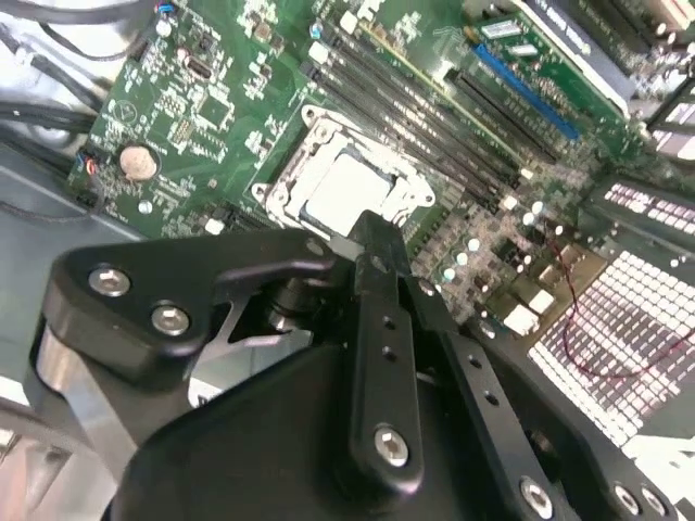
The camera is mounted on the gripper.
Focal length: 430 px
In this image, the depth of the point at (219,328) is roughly 0.096 meters.
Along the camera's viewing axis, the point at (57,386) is 0.075 meters out.
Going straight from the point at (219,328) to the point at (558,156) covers 0.258 meters.
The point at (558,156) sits 0.277 meters from the camera.
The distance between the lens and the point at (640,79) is 0.274 meters.
